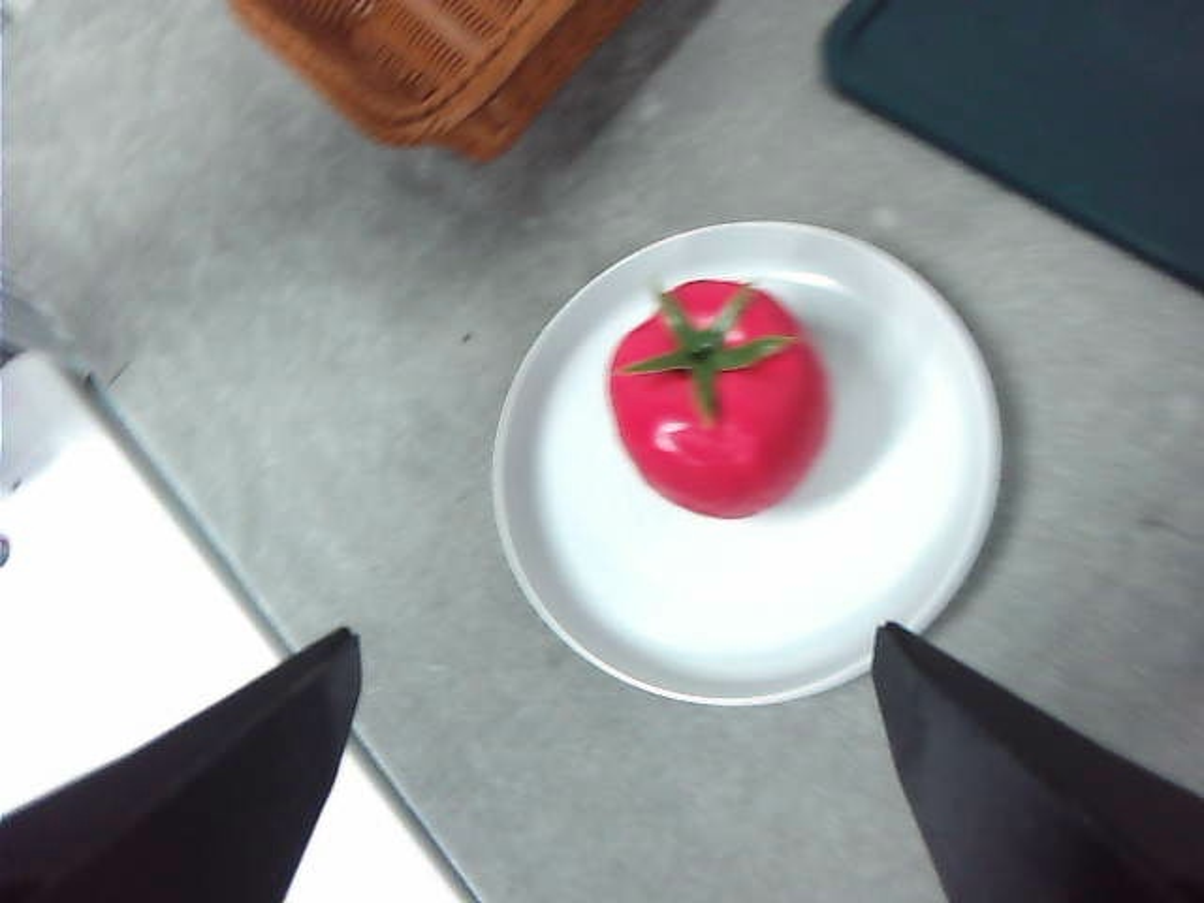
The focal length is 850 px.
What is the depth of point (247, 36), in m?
0.514
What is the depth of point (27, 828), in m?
0.073
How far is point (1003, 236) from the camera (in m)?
0.321
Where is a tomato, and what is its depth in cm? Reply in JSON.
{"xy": [719, 397], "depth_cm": 27.7}
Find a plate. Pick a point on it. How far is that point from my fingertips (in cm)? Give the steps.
Where the fingertips would meet: pixel (623, 652), depth ≈ 12.3 cm
Plate: pixel (885, 565), depth ≈ 29.7 cm
Forward = object depth − fingertip depth = 29.7 − 12.3 = 17.4 cm
Right of the fingertips ≈ 9.3 cm
Down from the fingertips ≈ 1.1 cm
Distance = √(forward² + right² + down²) = √(17.4² + 9.3² + 1.1²) = 19.8 cm
